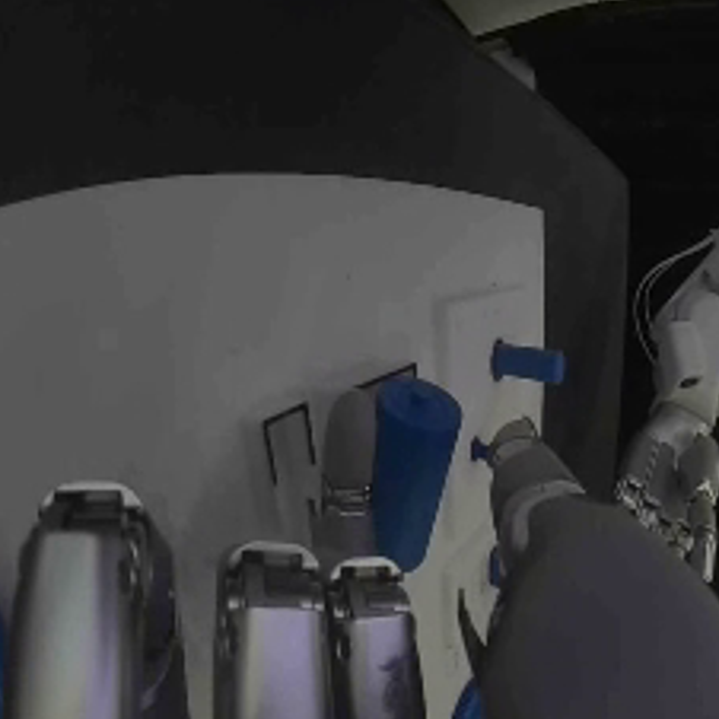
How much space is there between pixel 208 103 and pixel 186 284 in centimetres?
5.1

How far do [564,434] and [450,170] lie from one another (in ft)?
0.859

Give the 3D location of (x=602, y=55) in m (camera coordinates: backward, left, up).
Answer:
(-1.158, -0.718, 0.832)

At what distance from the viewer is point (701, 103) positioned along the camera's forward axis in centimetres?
94.9

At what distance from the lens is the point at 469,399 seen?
0.805ft

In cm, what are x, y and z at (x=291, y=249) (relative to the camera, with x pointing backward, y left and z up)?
(-16.4, 2.6, 3.4)

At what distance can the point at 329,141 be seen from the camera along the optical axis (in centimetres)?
17.8

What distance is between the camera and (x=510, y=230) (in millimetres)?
294

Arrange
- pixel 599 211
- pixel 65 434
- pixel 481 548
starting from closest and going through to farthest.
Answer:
1. pixel 65 434
2. pixel 481 548
3. pixel 599 211

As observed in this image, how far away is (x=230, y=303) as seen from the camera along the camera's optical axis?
0.146 meters

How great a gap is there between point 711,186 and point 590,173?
0.903 meters

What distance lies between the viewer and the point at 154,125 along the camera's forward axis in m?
0.127

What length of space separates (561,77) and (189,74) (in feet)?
4.860

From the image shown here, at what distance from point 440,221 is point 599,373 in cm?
37.3

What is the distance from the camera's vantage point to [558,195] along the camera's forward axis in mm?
368

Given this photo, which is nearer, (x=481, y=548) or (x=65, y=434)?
(x=65, y=434)

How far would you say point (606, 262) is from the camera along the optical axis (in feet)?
1.647

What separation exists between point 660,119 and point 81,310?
1.454m

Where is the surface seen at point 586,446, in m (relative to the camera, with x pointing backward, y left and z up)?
(-0.458, -0.270, -0.074)

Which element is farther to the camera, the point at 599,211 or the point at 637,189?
the point at 637,189

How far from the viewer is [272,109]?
158mm

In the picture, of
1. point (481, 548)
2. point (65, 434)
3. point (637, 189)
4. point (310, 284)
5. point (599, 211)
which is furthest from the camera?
point (637, 189)

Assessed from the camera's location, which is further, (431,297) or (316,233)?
(431,297)
